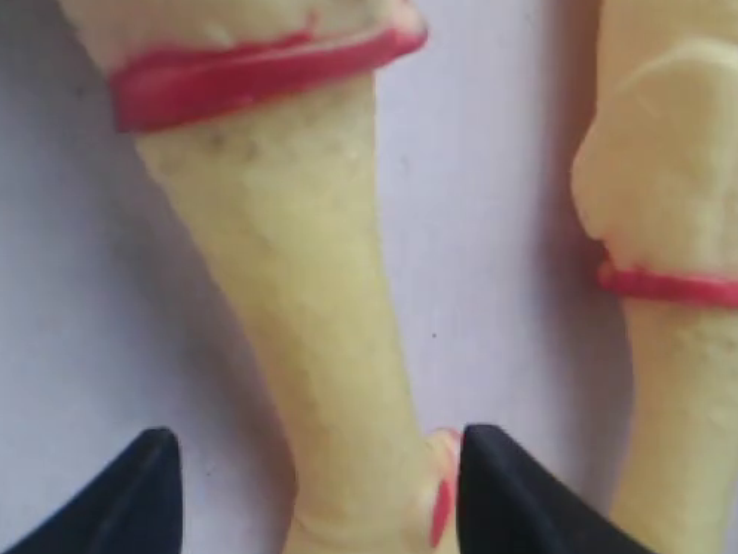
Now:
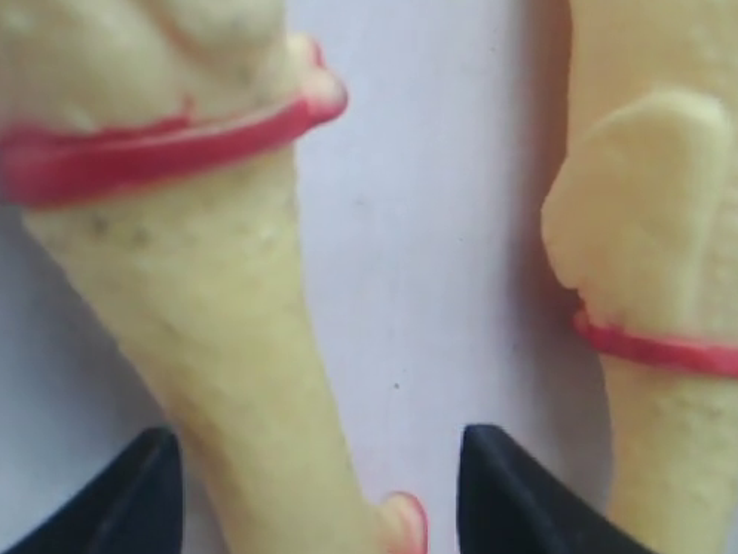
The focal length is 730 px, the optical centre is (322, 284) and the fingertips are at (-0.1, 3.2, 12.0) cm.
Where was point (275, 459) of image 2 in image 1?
[347, 372]
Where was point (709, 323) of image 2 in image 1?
[728, 258]
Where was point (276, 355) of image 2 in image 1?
[353, 273]
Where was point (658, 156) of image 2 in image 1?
[686, 102]
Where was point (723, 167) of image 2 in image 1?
out of view
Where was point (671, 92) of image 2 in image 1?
[699, 43]
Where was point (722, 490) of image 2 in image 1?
out of view
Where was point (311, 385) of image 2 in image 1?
[379, 306]
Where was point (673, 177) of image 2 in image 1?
[700, 121]
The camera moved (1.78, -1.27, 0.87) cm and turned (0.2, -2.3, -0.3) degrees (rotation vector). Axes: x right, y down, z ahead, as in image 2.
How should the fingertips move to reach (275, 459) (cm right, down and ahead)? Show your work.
Match in image 1: (347, 372)
Lens distortion: small
Without the rotation = (347, 372) rotated by (-0.2, 2.3, 0.3) degrees = (376, 375)
Disparity in x = 376 - 275 = 101 px
Pixels from centre = 376 - 322 = 54 px
Depth = (focal length × move right - pixels from centre × move ahead) / disparity = (730 × 1.78 - 54 × 0.87) / 101 = (1299.4 - 46.98) / 101 = 1252.42 / 101 = 12.4 cm
Right of the camera = (x - centre x) × depth / focal length = (275 - 322) × 12.4 / 730 = -0.8 cm
Down from the camera = (y - centre y) × depth / focal length = (459 - 284) × 12.4 / 730 = 3.0 cm
From the fingertips = (right, down, depth) - fingertips = (-0.8, 3.0, 12.4) - (-0.1, 3.2, 12.0) = (-0.7, -0.2, 0.4) cm
Between the fingers? yes
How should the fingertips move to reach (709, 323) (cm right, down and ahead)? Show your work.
Match in image 1: (728, 258)
Lens distortion: small
Without the rotation = (728, 258) rotated by (-0.2, 2.3, 0.3) degrees = (767, 262)
Disparity in y = 262 - 323 = -61 px
Pixels from centre = 262 - 284 = -22 px
Depth = (focal length × move down - pixels from centre × move ahead) / disparity = (730 × (-1.27) - (-22) × 0.87) / (-61) = (-927.1 - (-19.14)) / (-61) = -907.96 / (-61) = 14.9 cm
Right of the camera = (x - centre x) × depth / focal length = (709 - 322) × 14.9 / 730 = 7.9 cm
Down from the camera = (y - centre y) × depth / focal length = (323 - 284) × 14.9 / 730 = 0.8 cm
From the fingertips = (right, down, depth) - fingertips = (7.9, 0.8, 14.9) - (-0.1, 3.2, 12.0) = (8.0, -2.4, 2.9) cm
Between the fingers? no
